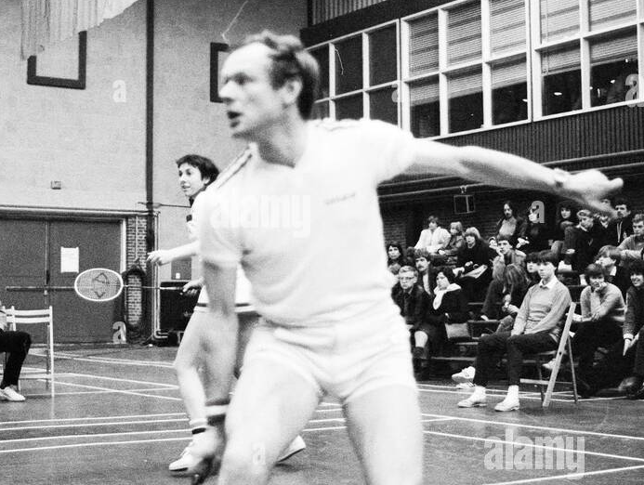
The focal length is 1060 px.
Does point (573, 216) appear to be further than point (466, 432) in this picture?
Yes

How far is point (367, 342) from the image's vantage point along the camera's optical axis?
3048 millimetres

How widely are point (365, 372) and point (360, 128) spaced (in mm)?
722

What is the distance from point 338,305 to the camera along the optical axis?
3043mm

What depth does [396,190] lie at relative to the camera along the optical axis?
22.2 m

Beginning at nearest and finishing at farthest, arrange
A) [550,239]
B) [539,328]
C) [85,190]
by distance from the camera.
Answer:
1. [539,328]
2. [550,239]
3. [85,190]

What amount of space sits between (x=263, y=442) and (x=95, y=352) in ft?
61.9

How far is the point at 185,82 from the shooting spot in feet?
80.7

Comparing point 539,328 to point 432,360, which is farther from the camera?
point 432,360

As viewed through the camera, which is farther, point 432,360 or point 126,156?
point 126,156

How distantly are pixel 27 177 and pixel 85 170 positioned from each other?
53.6 inches

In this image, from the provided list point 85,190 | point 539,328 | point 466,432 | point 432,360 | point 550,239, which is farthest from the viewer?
point 85,190

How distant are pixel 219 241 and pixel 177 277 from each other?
21443mm

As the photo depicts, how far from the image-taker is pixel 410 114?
22.2 m

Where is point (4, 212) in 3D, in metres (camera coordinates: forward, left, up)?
(22.03, 6.68, 0.64)

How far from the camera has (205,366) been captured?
10.3 feet

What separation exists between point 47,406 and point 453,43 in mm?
13271

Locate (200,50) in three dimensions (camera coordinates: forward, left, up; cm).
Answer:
(2481, 285, 448)

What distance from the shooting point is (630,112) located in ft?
58.8

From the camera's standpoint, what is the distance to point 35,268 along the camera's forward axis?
2263 cm

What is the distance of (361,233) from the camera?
10.1 ft

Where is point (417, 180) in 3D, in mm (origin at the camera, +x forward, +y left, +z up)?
(21620, -1920, 1244)

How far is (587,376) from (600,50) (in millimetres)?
7813
